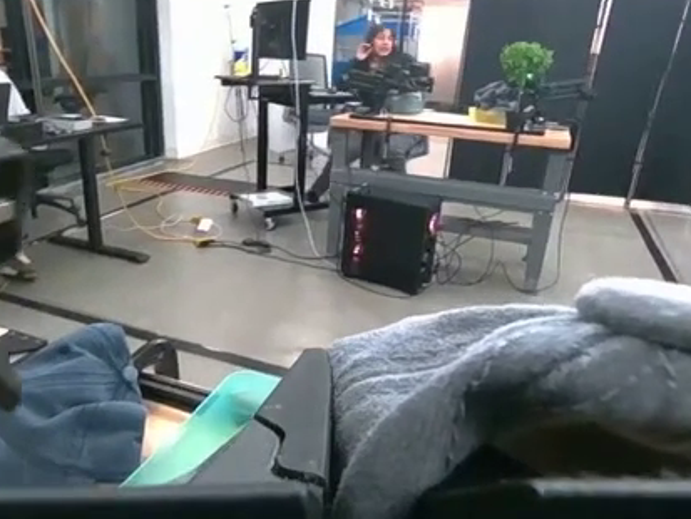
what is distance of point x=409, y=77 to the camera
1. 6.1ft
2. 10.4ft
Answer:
2
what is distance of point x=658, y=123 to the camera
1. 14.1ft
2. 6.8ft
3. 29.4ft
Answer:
1
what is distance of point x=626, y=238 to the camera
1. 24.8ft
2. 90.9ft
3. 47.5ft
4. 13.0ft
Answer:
4
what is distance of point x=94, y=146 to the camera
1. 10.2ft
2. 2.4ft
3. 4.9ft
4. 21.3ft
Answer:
1
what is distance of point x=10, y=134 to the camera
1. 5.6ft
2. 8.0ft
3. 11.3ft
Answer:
2
